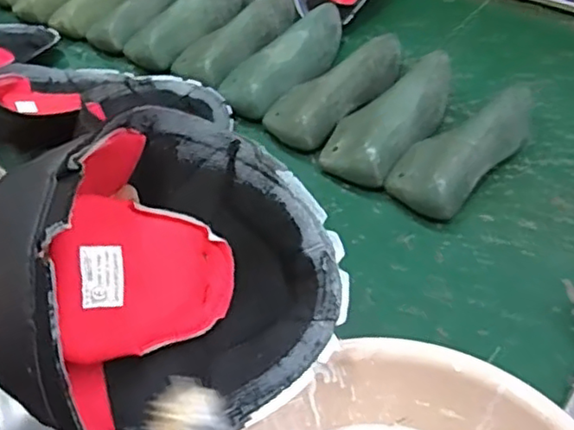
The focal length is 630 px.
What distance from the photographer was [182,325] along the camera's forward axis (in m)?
0.376

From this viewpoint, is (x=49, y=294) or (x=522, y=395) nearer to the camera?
(x=49, y=294)

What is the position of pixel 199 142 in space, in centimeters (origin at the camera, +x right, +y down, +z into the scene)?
(-5.4, -4.4, 38.0)

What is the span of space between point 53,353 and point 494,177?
66.4 cm

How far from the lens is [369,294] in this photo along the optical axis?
0.705 m

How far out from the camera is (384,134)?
0.798 m

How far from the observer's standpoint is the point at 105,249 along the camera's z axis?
345 millimetres

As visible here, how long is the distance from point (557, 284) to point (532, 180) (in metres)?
0.167

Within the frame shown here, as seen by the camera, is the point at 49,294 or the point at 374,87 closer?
the point at 49,294

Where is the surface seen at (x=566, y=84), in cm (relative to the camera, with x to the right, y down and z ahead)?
(40.8, -19.3, 94.7)

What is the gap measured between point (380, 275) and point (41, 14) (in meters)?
0.800

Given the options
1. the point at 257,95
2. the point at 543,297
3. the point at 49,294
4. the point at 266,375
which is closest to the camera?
the point at 49,294

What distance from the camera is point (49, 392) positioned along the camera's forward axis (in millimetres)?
289

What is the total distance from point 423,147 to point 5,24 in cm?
76.0

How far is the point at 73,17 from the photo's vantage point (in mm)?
1060

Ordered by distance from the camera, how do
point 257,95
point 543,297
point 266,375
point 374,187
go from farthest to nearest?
point 257,95, point 374,187, point 543,297, point 266,375

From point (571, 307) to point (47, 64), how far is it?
2.688ft

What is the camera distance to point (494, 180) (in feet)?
2.695

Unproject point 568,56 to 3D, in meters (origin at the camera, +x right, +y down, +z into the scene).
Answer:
(0.433, -0.246, 0.998)

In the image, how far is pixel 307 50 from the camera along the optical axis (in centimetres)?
93.1

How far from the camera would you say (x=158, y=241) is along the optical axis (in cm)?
37.4

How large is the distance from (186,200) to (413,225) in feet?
1.438

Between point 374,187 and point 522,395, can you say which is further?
point 374,187
